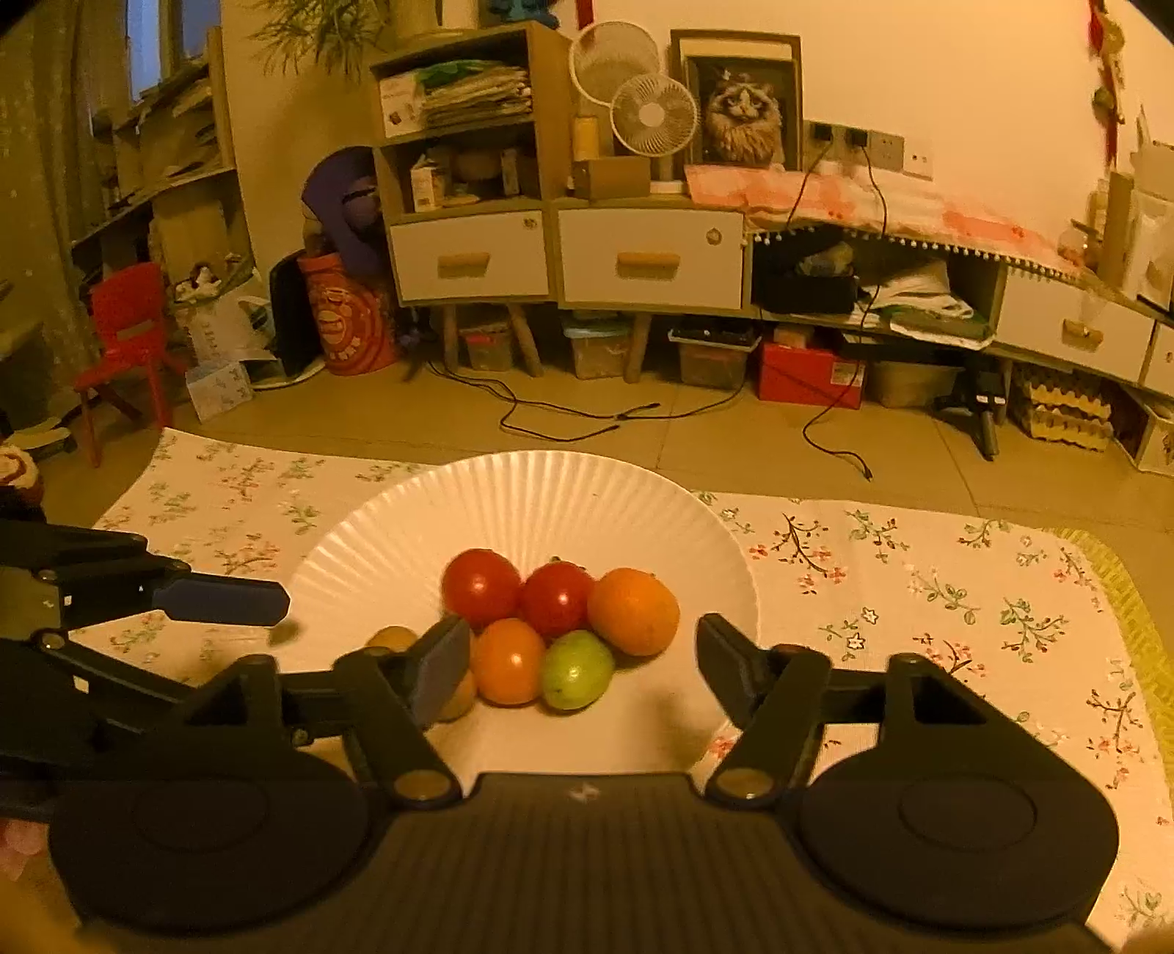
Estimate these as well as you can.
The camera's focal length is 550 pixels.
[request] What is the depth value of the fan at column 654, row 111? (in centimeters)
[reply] Approx. 89.1 cm
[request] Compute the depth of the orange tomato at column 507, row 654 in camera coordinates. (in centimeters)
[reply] Approx. 20.8 cm
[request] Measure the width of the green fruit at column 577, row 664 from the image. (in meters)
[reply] Approx. 0.027 m
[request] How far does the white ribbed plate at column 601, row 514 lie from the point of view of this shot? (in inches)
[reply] Approx. 10.9 in
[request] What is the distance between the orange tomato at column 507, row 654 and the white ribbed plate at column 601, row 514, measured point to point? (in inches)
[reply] Approx. 3.7 in
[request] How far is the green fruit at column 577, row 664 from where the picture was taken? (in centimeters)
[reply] Approx. 19.7 cm
